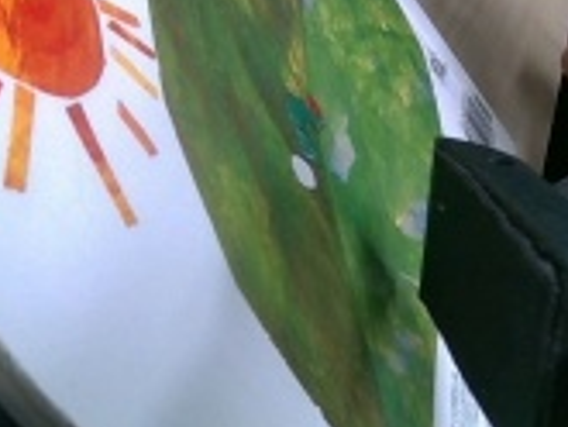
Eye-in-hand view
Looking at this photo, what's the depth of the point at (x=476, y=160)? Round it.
about 4 inches

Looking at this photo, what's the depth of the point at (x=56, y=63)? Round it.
about 3 inches

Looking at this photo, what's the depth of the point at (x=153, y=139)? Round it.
about 3 inches

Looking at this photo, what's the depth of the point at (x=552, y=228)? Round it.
about 3 inches

